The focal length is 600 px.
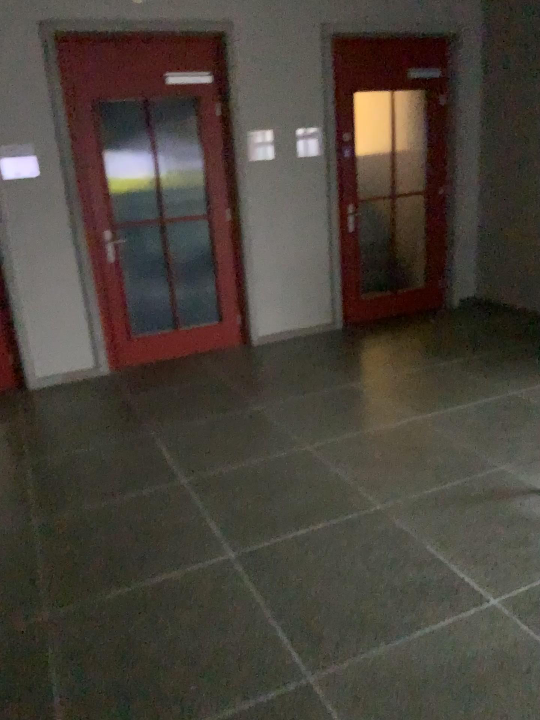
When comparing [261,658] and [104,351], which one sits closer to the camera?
[261,658]

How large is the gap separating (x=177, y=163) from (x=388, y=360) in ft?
7.31

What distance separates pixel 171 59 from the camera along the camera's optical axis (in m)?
4.41

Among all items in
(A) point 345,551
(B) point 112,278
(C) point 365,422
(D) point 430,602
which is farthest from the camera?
(B) point 112,278

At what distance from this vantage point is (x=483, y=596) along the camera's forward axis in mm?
2025

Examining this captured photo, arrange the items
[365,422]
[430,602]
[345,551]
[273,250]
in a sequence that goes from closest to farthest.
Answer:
[430,602], [345,551], [365,422], [273,250]

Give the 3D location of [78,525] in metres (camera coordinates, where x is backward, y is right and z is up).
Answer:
(-2.63, -0.83, -0.76)

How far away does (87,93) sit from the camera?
13.9 feet

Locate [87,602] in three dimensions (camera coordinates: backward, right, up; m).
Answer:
(-2.14, -0.65, -0.89)

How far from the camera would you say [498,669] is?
5.74 ft

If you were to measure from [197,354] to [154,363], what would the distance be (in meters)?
0.35

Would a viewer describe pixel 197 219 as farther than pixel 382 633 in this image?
Yes

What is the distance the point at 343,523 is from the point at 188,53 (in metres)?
3.61

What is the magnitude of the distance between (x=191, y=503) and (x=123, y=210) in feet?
9.01

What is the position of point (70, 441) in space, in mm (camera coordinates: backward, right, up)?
(-3518, -1158, -522)

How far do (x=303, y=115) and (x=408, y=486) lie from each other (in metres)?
3.36

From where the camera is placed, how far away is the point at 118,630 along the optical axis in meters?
2.00

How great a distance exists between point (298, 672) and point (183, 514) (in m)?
1.02

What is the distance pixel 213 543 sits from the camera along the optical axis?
8.01 feet

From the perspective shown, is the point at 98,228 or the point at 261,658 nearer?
the point at 261,658

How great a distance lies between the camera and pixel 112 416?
384 centimetres

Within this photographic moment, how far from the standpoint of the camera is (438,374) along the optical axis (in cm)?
414

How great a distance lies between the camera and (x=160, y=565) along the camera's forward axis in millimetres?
2320
